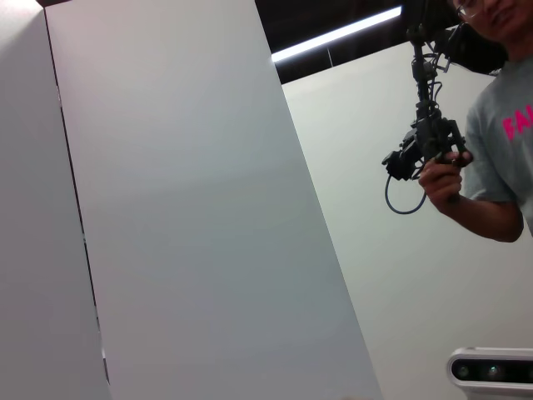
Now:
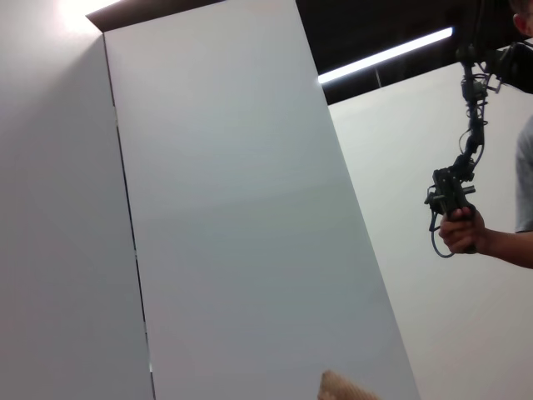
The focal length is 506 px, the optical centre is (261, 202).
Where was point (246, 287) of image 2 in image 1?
[201, 272]
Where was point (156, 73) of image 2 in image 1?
[102, 51]
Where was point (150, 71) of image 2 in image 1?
[95, 48]
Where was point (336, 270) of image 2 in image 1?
[291, 252]
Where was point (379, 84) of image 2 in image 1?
[331, 63]
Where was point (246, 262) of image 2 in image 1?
[201, 246]
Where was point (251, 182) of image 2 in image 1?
[204, 164]
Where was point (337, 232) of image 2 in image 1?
[293, 214]
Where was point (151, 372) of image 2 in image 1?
[104, 359]
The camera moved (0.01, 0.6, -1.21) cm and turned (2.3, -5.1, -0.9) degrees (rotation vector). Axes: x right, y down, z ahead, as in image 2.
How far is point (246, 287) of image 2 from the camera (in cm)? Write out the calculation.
Same point in image 1: (201, 272)
Lens distortion: small
With the camera's turn undone = (201, 272) rotated by (-2.3, 5.1, 0.9) degrees = (245, 292)
Parallax in y = 292 − 287 = 5 px, too small to triangulate
Depth ≈ 88.8 cm
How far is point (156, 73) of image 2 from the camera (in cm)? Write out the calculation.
Same point in image 1: (102, 51)
Lens distortion: small
With the camera's turn undone = (102, 51) rotated by (-2.3, 5.1, 0.9) degrees = (154, 74)
Parallax in x = 154 − 156 = -2 px, too small to triangulate
Depth ≈ 103.8 cm
